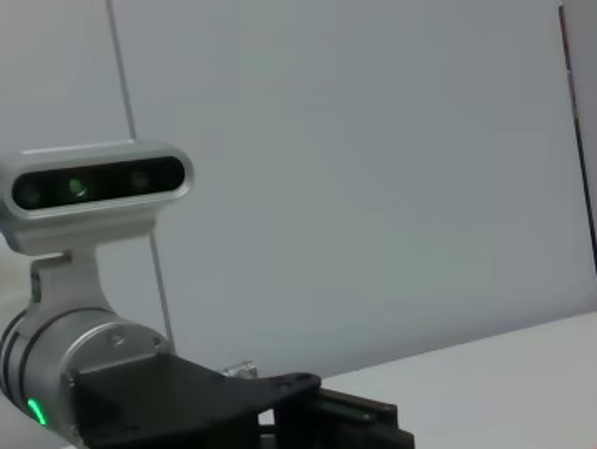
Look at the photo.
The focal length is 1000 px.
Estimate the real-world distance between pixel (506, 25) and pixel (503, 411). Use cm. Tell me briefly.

The distance separating pixel (506, 25) and pixel (503, 411) is roughly 36.7 centimetres.

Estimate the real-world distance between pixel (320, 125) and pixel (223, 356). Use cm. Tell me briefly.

The distance separating pixel (320, 125) and pixel (223, 356) is roughly 22.6 centimetres.

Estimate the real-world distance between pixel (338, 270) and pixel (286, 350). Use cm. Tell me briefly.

The distance separating pixel (338, 270) and pixel (286, 350) is roughly 8.7 centimetres.

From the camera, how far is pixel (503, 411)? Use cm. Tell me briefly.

Pixel (503, 411) sits 77.3 centimetres from the camera.

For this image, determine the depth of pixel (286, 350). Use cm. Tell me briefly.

The camera sees pixel (286, 350) at a depth of 92.2 centimetres.

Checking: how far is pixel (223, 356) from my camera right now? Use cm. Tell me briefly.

The camera's distance to pixel (223, 356) comes out to 91.0 centimetres.

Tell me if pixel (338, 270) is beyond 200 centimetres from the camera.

no

